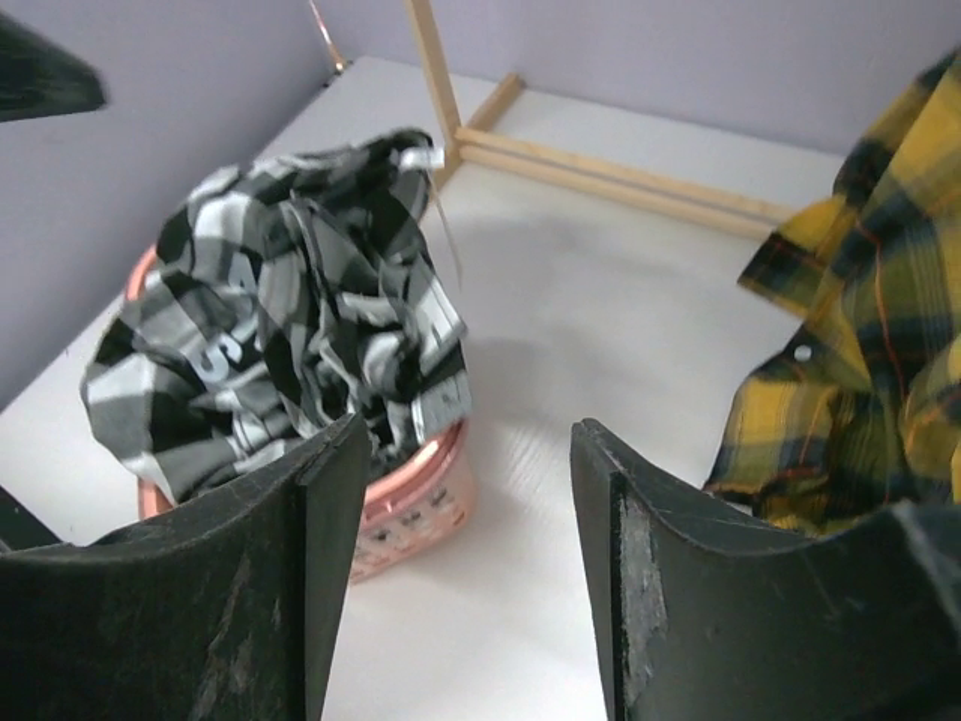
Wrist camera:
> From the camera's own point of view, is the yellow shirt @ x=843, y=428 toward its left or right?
right
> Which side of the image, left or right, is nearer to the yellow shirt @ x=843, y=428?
right
